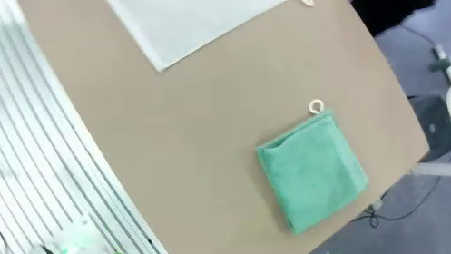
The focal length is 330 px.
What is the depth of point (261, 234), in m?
0.596
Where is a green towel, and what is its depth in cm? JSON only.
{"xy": [315, 174], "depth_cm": 58.2}
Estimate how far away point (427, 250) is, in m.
1.711
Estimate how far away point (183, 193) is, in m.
0.569
